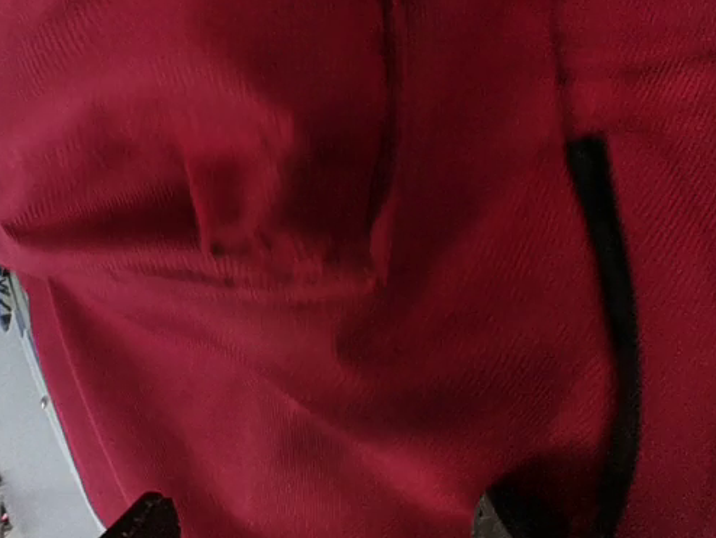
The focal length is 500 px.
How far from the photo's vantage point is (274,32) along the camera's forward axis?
0.079 meters

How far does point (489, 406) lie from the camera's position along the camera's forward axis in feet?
0.304

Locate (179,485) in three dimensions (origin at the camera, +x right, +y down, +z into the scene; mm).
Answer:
(-52, 64, 131)

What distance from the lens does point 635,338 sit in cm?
8.2

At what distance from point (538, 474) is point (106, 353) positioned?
13.0 cm

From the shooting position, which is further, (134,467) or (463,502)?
(134,467)

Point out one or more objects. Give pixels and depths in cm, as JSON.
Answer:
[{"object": "red fabric", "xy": [312, 279], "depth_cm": 9.2}, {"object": "black zipper strip", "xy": [623, 337], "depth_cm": 8.3}]

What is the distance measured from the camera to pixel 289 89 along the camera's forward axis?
81 millimetres

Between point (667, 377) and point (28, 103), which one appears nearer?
point (667, 377)

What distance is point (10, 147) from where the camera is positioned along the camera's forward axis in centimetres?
10.8

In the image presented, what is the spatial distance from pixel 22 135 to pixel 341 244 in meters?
0.088

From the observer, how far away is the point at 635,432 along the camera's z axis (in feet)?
0.270

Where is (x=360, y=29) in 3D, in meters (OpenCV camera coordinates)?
(0.001, -0.043, 0.084)

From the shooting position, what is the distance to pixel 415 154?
92 millimetres

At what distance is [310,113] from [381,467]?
0.074 meters

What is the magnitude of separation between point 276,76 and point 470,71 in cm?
3.6

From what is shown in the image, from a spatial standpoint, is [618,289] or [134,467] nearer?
[618,289]

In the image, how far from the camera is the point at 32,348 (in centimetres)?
43.0
